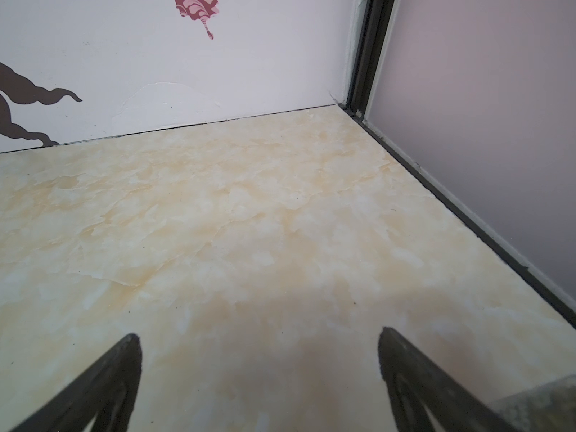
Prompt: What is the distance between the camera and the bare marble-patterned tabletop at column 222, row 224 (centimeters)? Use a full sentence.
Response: The depth of the bare marble-patterned tabletop at column 222, row 224 is 25.5 cm.

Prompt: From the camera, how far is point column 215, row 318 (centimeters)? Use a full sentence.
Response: Along the camera's viewing axis, point column 215, row 318 is 18.9 cm out.

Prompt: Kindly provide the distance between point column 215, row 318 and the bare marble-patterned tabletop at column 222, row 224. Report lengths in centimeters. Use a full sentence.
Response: In the real scene, point column 215, row 318 and the bare marble-patterned tabletop at column 222, row 224 are separated by 9.6 cm, point to point.

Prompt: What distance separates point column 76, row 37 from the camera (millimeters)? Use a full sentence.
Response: The estimated depth of point column 76, row 37 from the camera is 314 mm.

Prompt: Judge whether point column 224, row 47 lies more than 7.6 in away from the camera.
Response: Yes

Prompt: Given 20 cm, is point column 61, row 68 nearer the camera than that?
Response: No

